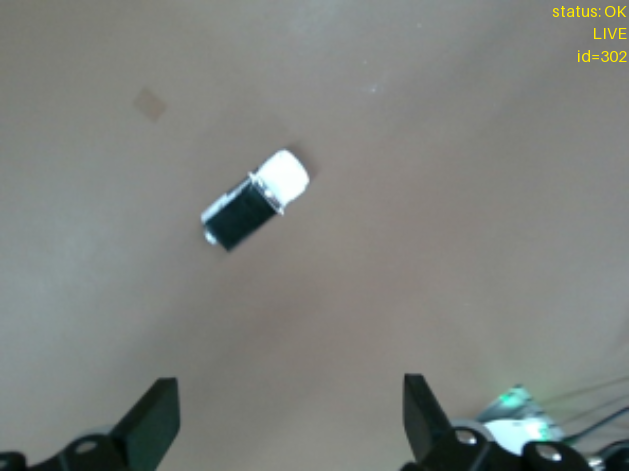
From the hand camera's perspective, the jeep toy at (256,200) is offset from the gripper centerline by 8 cm up.
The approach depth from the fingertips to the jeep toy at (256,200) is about 26 cm.
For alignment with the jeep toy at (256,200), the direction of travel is left.
